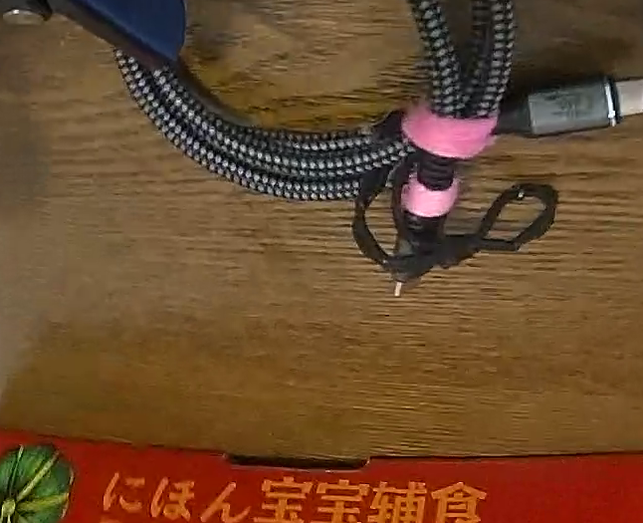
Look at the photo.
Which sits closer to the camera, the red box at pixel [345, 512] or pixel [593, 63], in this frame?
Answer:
pixel [593, 63]
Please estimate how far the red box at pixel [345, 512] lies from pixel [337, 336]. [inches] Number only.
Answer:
3.0
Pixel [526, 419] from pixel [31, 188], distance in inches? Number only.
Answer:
7.2
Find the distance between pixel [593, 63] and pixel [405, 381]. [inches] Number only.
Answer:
5.1
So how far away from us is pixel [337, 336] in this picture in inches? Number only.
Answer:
9.3
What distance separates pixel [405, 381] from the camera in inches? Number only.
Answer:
9.7
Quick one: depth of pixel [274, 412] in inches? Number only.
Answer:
10.8
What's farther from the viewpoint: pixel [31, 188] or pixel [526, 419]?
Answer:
pixel [526, 419]
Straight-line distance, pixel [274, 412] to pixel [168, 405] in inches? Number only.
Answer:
1.7
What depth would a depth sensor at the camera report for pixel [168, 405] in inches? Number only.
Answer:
11.3
